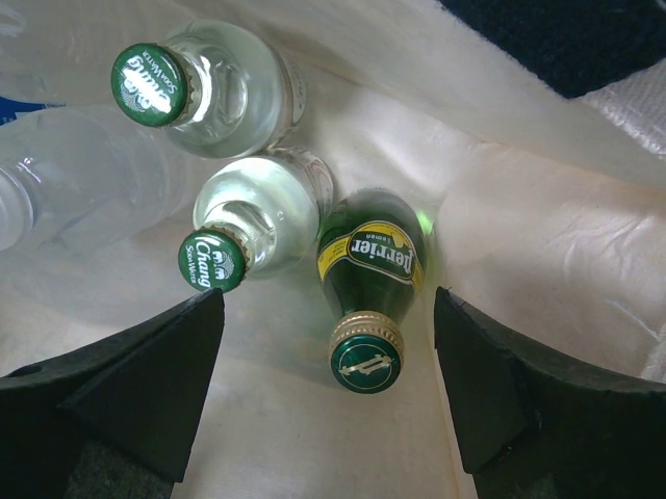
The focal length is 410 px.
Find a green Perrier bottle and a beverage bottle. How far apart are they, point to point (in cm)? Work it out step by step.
Green Perrier bottle: pixel (370, 262), depth ≈ 19.0 cm
Beverage bottle: pixel (225, 96), depth ≈ 17.4 cm
Gap across the image ≈ 9.6 cm
Depth gap = 19.0 - 17.4 = 1.6 cm
Straight-line distance = √(gap across the image² + depth gap²) = √(9.6² + 1.6²) = 9.7 cm
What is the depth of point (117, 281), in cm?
22.7
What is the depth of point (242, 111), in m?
0.184
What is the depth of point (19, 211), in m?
0.134
